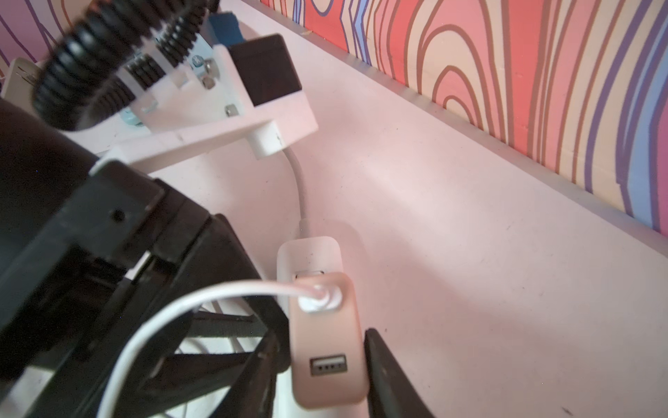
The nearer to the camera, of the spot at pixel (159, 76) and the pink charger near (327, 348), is the pink charger near (327, 348).
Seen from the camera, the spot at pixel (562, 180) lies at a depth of 8.2 inches.
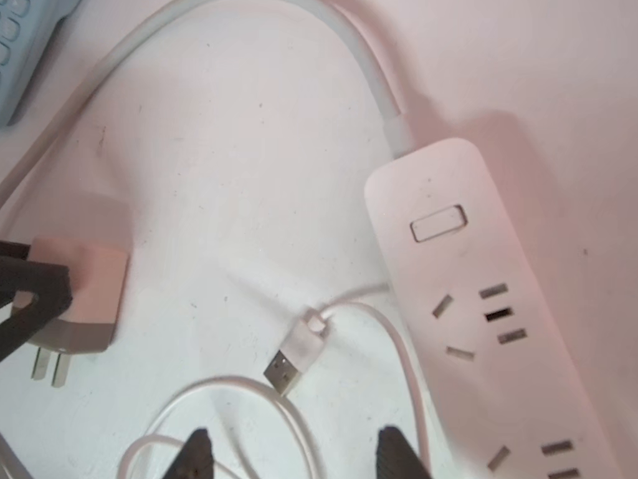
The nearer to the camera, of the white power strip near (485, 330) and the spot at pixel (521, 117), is the white power strip near (485, 330).
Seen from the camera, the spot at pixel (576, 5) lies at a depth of 6.2 inches.
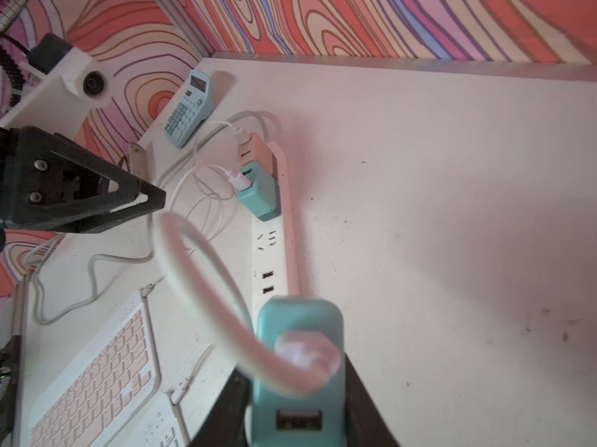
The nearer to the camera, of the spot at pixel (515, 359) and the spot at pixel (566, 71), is the spot at pixel (515, 359).
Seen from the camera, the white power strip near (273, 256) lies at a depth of 10.1 inches.
